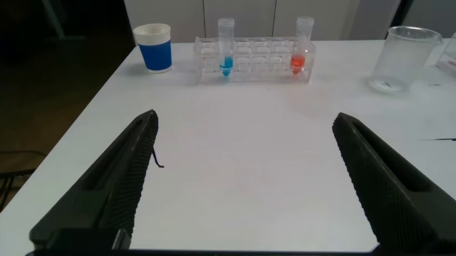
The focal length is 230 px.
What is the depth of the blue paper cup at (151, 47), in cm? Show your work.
Physical size ≈ 10.8 cm
Endpoints: (151, 23), (153, 72)
Apparent size = √((153 − 151)² + (72 − 23)²) = 49 px
Distance from the camera = focal length × physical size ÷ apparent size = 230 × 10.8 ÷ 49 = 50.7 cm
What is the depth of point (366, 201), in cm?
8.7
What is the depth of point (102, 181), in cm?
7.6
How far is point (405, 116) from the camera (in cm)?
39.1
